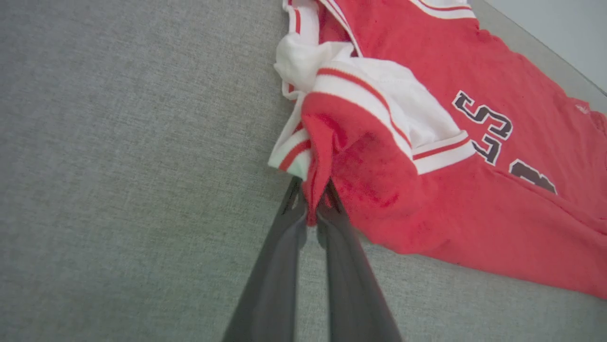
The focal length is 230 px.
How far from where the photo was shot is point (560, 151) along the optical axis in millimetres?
234

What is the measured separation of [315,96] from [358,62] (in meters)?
0.061

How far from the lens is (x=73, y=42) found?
0.123 meters

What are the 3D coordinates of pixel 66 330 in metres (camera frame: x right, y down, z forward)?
(-0.111, 0.080, 0.100)

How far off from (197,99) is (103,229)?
0.082 meters

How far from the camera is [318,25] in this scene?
0.167 metres

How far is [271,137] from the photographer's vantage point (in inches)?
5.59

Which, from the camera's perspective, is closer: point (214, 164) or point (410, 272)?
point (214, 164)

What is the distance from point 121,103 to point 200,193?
0.064 m

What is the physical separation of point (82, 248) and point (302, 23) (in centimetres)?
18.2

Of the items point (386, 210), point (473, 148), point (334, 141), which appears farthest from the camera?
point (473, 148)

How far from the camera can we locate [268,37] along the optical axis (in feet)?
0.515

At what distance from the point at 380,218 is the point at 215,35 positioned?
0.493ft

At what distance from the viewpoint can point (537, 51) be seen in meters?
0.292

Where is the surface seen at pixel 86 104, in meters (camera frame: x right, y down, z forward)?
(-0.113, -0.030, 0.118)

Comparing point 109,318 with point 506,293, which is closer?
point 109,318

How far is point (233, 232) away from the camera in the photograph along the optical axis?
127 millimetres

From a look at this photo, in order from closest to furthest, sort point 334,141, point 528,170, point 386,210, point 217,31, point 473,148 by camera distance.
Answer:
point 334,141
point 386,210
point 217,31
point 473,148
point 528,170

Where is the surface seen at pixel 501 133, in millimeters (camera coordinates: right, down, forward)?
(181, -26, 204)

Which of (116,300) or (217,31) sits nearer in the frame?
(116,300)

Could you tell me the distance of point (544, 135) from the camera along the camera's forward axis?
22.6 centimetres

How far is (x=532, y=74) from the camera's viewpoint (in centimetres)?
24.8

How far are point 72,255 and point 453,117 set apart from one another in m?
0.262
